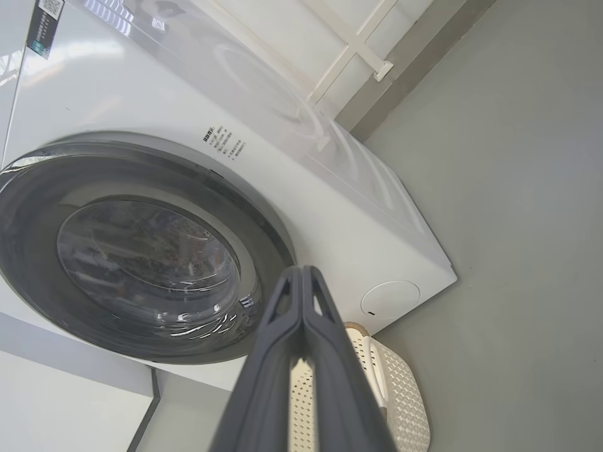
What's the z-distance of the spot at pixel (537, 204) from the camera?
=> 49.1 cm.
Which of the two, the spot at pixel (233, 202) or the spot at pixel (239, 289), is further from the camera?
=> The spot at pixel (239, 289).
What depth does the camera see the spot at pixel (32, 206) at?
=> 36.3 cm.
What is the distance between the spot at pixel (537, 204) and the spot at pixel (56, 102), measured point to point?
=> 67.0 cm.
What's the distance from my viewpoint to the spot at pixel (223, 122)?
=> 34.1 cm.
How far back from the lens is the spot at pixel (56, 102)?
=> 31.7 cm.
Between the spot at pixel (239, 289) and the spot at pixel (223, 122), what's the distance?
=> 25.8 cm.
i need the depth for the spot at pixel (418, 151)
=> 83.1 cm.
